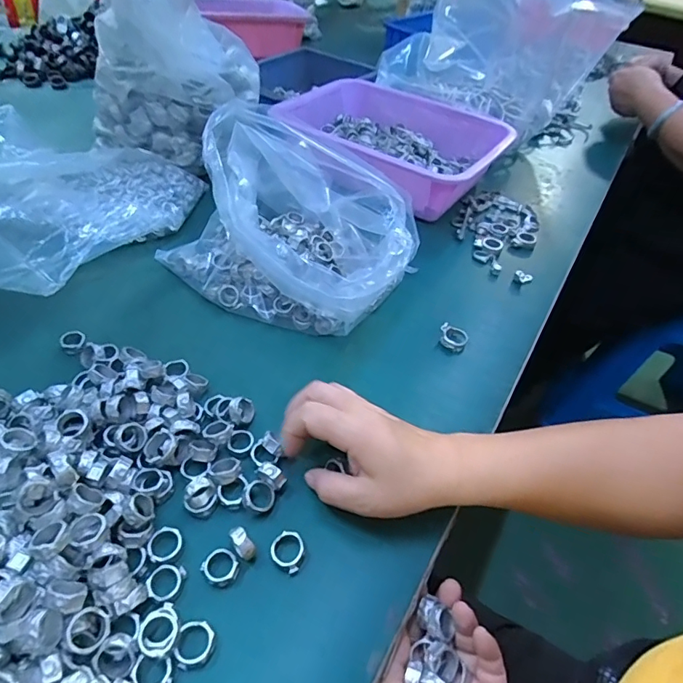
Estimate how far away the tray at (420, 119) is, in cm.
67.9
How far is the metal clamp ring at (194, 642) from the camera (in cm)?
26.9
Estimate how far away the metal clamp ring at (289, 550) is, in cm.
31.1
